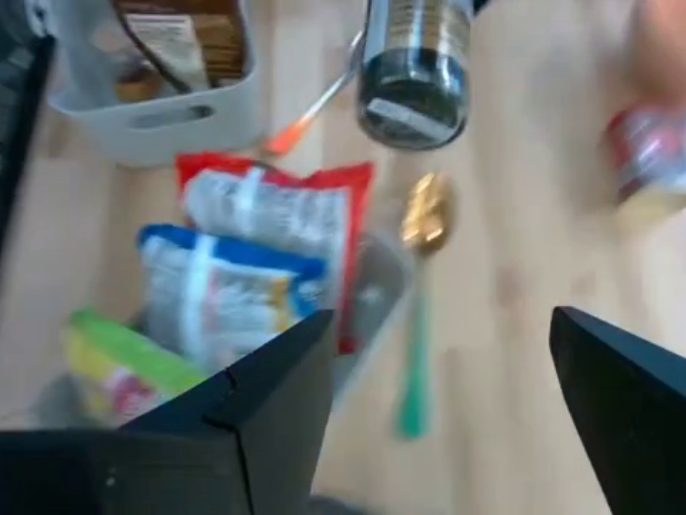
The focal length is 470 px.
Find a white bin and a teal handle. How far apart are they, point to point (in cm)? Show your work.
White bin: pixel (205, 120), depth: about 34.3 cm
Teal handle: pixel (415, 405), depth: about 33.9 cm
Gap in the image plane: about 25.9 cm
Depth gap = 34.3 - 33.9 = 0.4 cm
Total distance = sqrt(gap in the image plane^2 + depth gap^2) = sqrt(25.9^2 + 0.4^2) = 25.9 cm
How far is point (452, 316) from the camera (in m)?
0.367
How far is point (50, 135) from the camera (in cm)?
37.8
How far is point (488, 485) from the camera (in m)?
0.326
